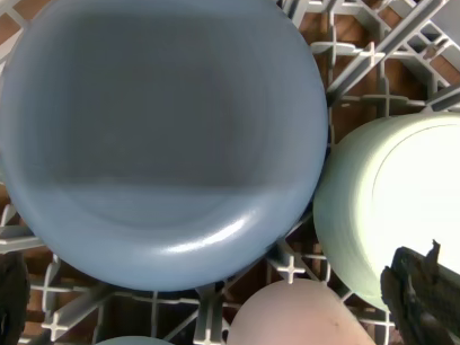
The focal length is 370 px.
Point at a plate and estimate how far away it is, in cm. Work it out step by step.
Pixel: (159, 116)
Opposite edges: (23, 217), (299, 33)
Span in the image = √((299 - 23)² + (217 - 33)²) = 332 px
Real span ≈ 17.4 cm
Depth = focal length × real span / span in the image = 370 × 17.4 / 332 = 19.4 cm
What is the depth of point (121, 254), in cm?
18.0
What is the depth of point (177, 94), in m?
0.18
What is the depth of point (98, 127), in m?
0.18
